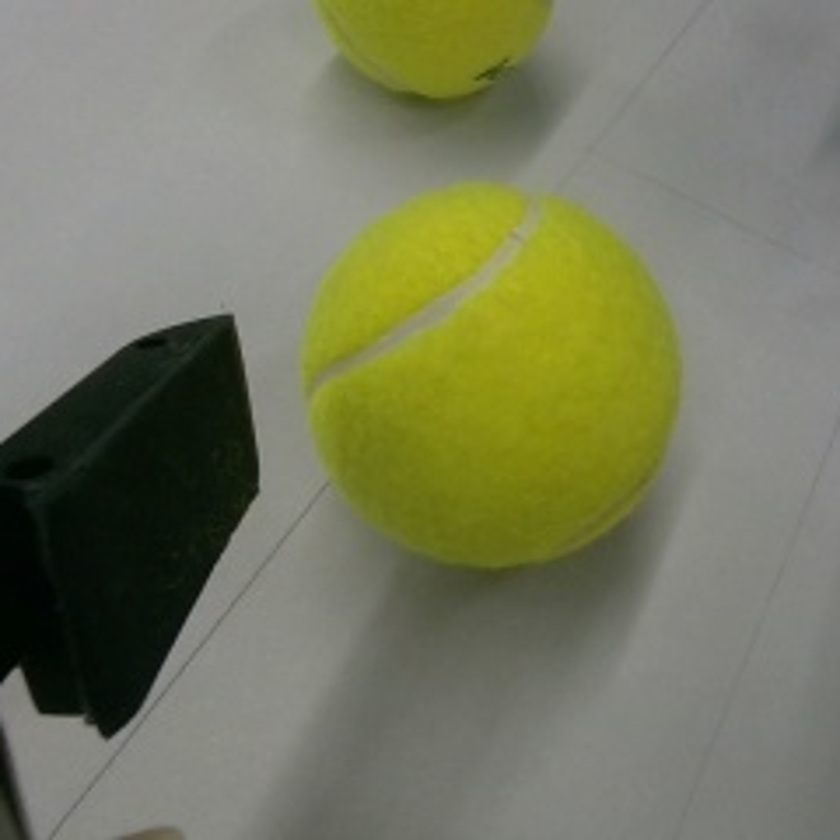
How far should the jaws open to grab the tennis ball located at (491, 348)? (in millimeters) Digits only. 61
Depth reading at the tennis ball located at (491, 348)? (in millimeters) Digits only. 109
